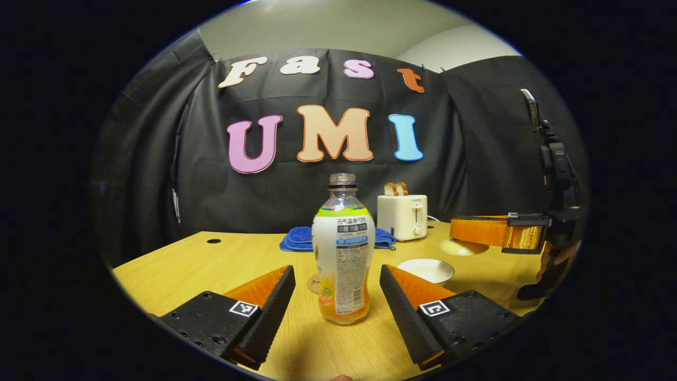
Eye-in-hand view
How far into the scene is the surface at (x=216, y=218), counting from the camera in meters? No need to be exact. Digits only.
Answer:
0.60
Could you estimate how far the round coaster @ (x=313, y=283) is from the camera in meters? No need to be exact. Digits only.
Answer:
0.24
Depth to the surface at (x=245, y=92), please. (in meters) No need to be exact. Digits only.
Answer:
0.61
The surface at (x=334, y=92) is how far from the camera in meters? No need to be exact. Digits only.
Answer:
0.70
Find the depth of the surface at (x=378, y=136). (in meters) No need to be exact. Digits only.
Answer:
0.75
